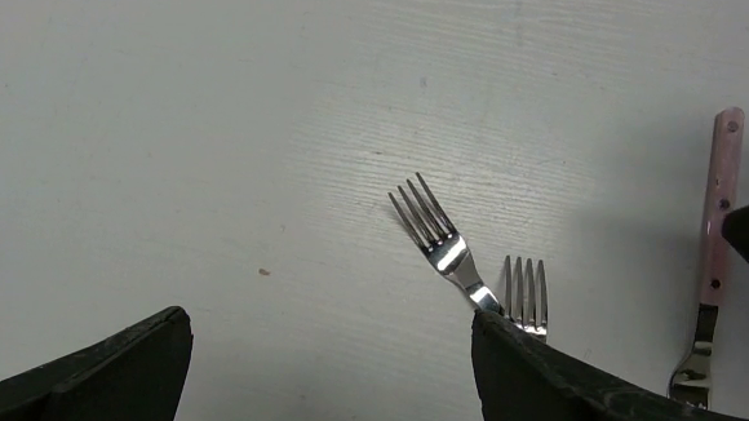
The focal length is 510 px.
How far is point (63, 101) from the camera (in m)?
0.330
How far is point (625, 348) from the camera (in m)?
0.295
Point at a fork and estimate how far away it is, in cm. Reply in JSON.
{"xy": [426, 221], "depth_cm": 30.7}
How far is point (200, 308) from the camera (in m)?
0.317
